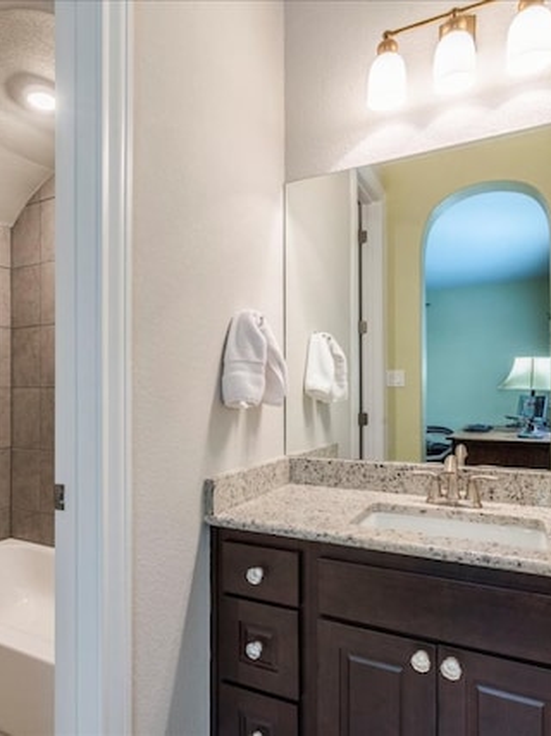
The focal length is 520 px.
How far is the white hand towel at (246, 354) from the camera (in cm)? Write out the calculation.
Opposite edges: (246, 310), (241, 409)
Physical size: about 27.7 cm
Size in pixels = sqrt((246 - 241)^2 + (409 - 310)^2) = 99 px
Distance from the camera = focal length * physical size / size in pixels = 520 * 27.7 / 99 = 145.5 cm
